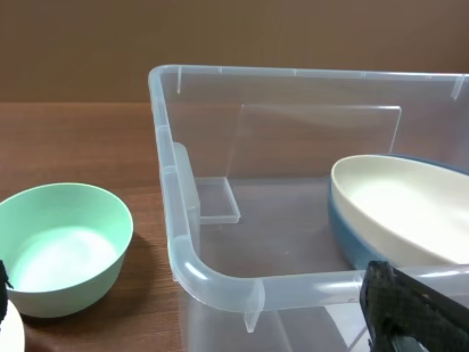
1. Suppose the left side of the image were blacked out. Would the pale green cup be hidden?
Yes
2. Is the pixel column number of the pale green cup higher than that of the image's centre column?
No
